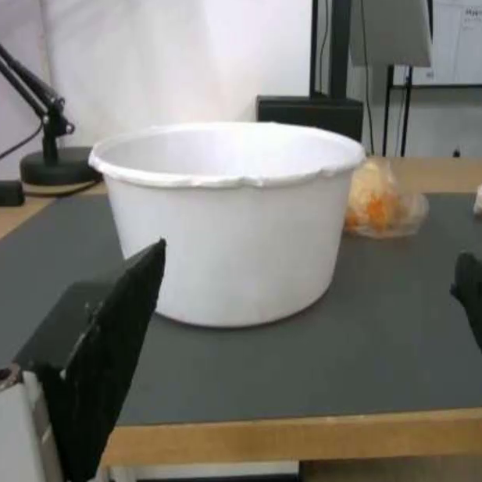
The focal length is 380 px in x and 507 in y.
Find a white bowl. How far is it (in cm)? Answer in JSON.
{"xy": [245, 199], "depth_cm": 24.1}
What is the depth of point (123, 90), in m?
0.782
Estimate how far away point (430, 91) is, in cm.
287.2
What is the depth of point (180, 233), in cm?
25.2
